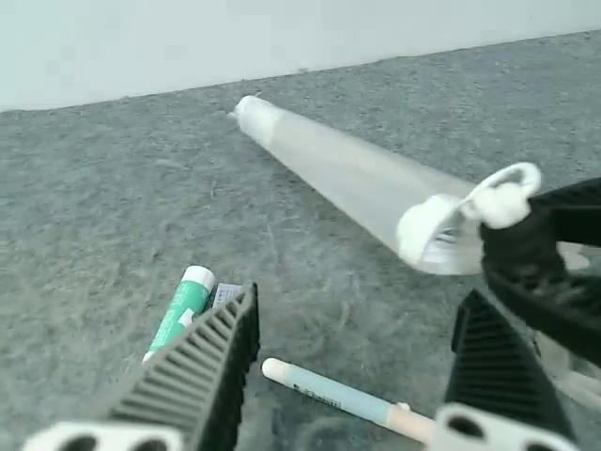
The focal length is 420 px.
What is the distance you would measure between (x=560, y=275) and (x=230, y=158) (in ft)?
0.86

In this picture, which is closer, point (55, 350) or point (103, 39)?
point (55, 350)

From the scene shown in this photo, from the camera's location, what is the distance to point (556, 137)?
36.7cm

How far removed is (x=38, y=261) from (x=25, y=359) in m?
0.07

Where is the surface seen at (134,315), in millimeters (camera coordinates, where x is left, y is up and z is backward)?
(96, -50, -246)

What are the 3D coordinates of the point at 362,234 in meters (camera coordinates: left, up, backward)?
(-0.041, -0.003, -0.276)

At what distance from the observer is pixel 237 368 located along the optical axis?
0.10 m

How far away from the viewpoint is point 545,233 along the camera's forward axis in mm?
123

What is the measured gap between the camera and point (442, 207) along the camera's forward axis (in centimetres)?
15.0

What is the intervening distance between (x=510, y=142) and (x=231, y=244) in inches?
10.01

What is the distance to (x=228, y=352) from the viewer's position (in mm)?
96

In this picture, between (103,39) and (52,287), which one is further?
(103,39)

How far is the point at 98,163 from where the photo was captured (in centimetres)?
34.6

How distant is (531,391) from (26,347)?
0.25m

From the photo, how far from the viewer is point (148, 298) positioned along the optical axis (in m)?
0.25

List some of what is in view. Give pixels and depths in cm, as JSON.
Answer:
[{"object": "pen", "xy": [339, 399], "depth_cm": 21.2}]

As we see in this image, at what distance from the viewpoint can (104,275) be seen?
0.27 m

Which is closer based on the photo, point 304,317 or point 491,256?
point 491,256
